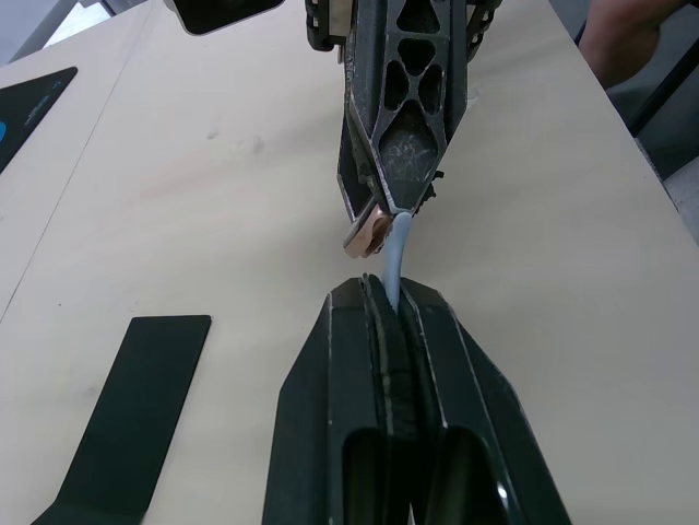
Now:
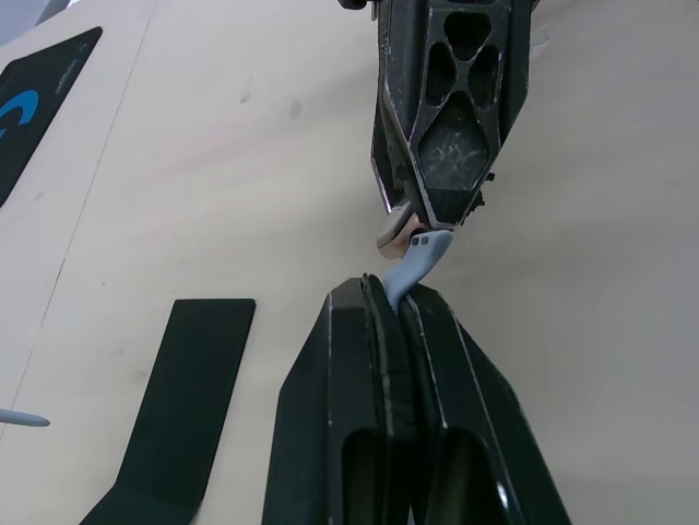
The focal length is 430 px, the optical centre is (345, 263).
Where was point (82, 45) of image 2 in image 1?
[56, 82]
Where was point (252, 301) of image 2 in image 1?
[209, 317]
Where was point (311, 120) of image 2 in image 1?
[273, 157]
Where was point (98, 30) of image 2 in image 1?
[74, 69]
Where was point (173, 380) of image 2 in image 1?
[124, 395]
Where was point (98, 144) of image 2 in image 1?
[65, 174]
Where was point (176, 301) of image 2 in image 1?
[133, 318]
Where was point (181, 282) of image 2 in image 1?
[140, 302]
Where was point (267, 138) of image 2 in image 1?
[231, 171]
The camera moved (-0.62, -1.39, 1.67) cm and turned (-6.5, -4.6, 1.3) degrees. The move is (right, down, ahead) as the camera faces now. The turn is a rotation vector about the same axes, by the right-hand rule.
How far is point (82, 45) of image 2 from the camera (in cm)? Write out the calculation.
In image 1: (56, 82)
Lens distortion: small
Without the rotation = (56, 82) rotated by (6.5, 4.6, -1.3) degrees = (85, 39)
Disparity in y = 39 - 45 = -6 px, too small to triangulate
Depth ≈ 48.4 cm
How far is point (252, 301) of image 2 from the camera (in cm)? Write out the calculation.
In image 1: (209, 317)
Lens distortion: small
Without the rotation = (209, 317) rotated by (6.5, 4.6, -1.3) degrees = (248, 270)
Disparity in y = 270 - 301 = -31 px
Pixels from centre = 270 - 263 = 7 px
Depth = (focal length × move down - pixels from centre × move ahead) / disparity = (430 × (-1.39) - 7 × 1.67) / (-31) = (-597.7 - 11.69) / (-31) = -609.39 / (-31) = 19.7 cm
